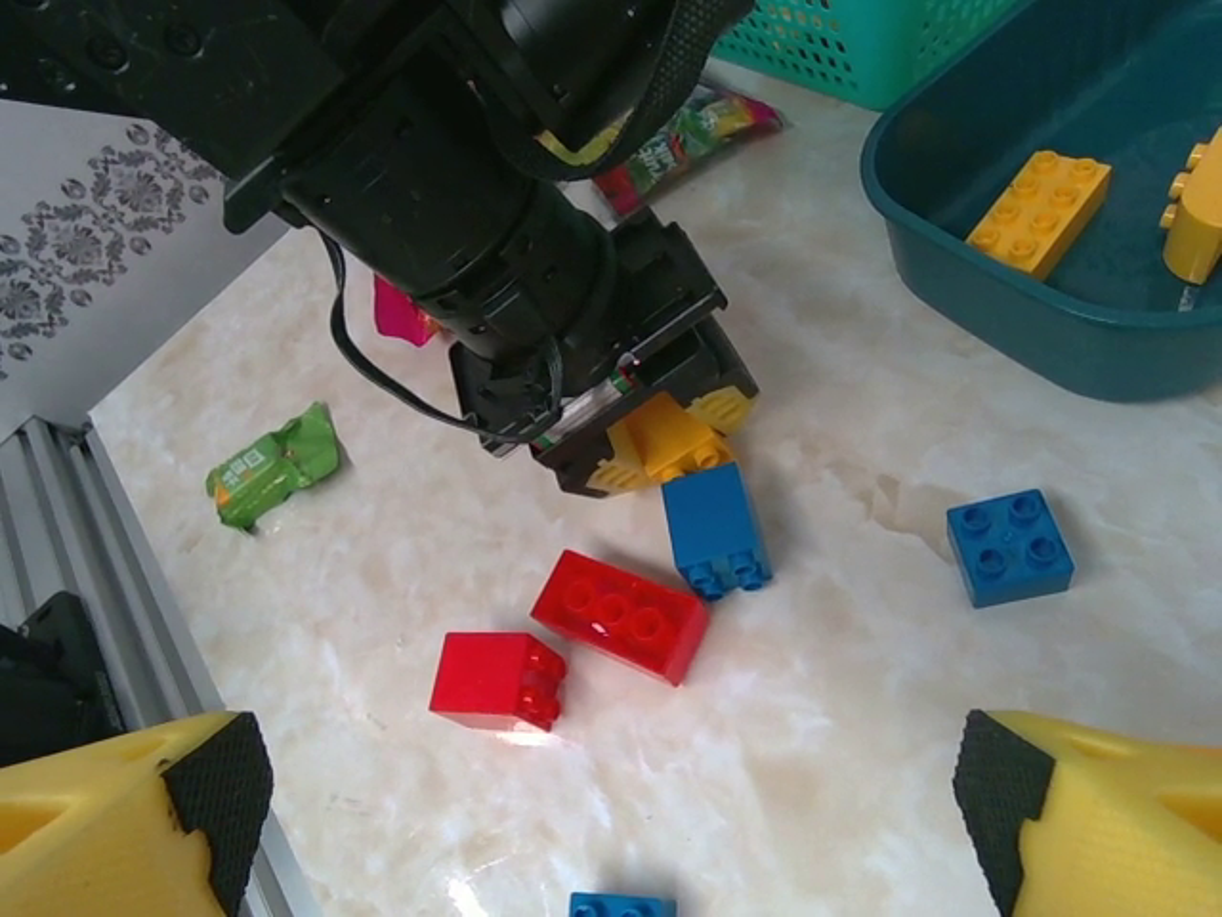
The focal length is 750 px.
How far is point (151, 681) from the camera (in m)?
0.401
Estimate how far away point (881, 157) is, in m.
0.306
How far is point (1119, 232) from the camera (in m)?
0.316
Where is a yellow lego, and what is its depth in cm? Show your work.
Pixel: (1051, 201)
Endpoints: (1012, 183), (1077, 234)
Size in pixels = √((1077 − 1012)² + (234 − 183)²) = 83 px
True size ≈ 3.4 cm
Distance from the camera = focal length × true size ÷ size in pixels = 750 × 3.4 ÷ 83 = 30.7 cm
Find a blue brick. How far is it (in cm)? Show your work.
Pixel: (1012, 554)
Endpoints: (999, 499), (1023, 599)
Size in pixels = √((1023 − 999)² + (599 − 499)²) = 103 px
True size ≈ 3.5 cm
Distance from the camera = focal length × true size ÷ size in pixels = 750 × 3.5 ÷ 103 = 25.5 cm
